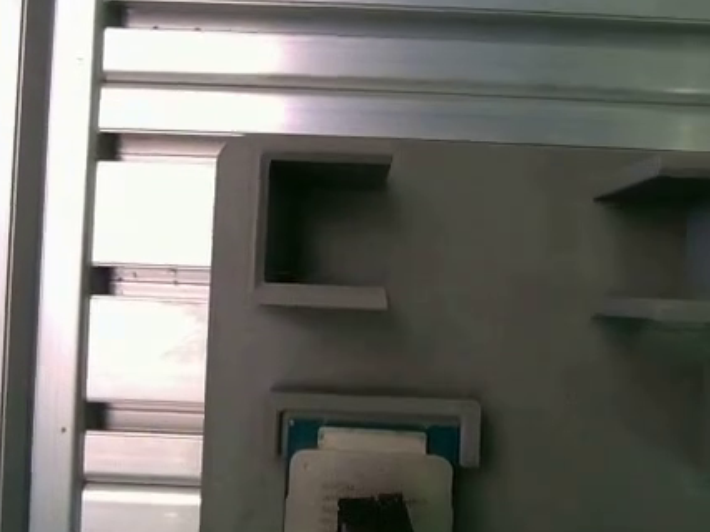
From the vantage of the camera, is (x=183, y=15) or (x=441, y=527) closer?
(x=441, y=527)

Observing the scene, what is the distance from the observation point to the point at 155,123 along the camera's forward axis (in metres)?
0.195

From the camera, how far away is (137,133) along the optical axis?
19.5cm

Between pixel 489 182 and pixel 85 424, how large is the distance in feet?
0.454

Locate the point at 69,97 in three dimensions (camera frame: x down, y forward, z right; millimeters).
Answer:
(-50, 193, -85)

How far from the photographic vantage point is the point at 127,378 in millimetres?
192

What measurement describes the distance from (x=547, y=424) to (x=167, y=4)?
16.6 cm

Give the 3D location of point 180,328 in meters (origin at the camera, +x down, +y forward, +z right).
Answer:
(0.018, 0.193, -0.051)

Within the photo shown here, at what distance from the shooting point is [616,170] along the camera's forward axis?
0.192 metres

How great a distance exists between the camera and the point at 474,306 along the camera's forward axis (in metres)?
0.189

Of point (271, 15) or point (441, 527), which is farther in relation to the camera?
point (271, 15)

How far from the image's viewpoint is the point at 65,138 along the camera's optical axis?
19.3cm

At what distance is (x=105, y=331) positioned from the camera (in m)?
0.193

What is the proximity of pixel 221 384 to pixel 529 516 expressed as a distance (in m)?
0.095

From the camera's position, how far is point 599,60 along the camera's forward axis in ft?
0.654

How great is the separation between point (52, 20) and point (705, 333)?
213 mm
